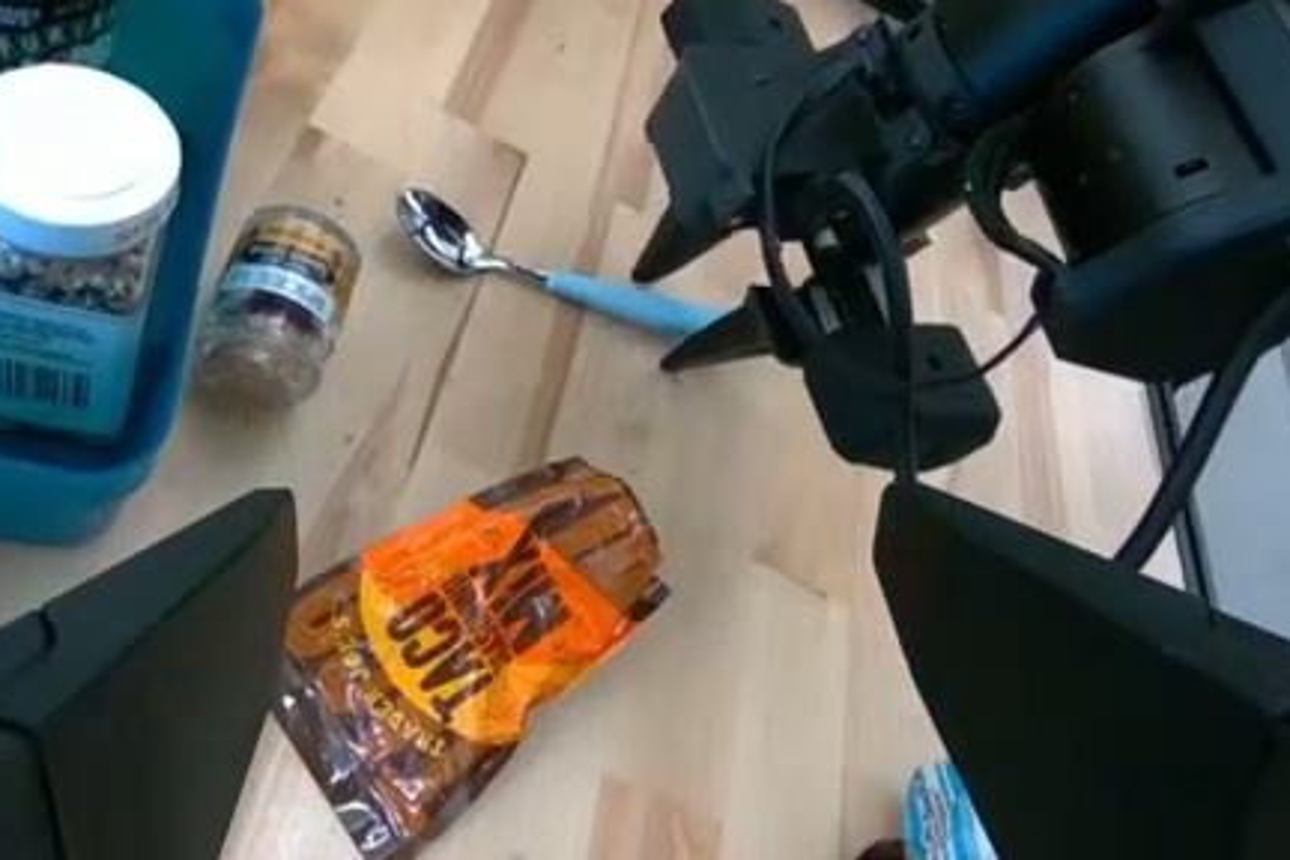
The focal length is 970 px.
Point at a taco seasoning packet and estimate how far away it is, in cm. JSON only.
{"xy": [476, 613], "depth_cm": 28.5}
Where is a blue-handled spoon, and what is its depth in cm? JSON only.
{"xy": [437, 225], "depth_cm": 36.5}
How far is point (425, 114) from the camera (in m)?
0.41
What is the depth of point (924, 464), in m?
0.29
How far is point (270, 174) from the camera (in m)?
0.36
